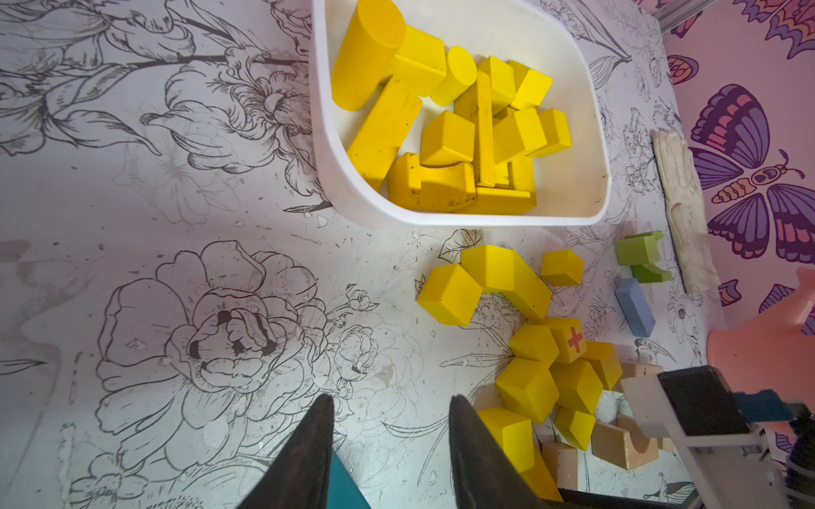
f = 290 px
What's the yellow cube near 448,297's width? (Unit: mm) My estimate is 38 mm.
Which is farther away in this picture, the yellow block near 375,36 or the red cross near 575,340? That would be the red cross.
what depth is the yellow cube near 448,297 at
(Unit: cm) That's 18.9 cm.
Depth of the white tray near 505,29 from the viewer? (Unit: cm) Roughly 22.5 cm from the viewpoint.
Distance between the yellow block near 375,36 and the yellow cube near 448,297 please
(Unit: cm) I get 14.8 cm.
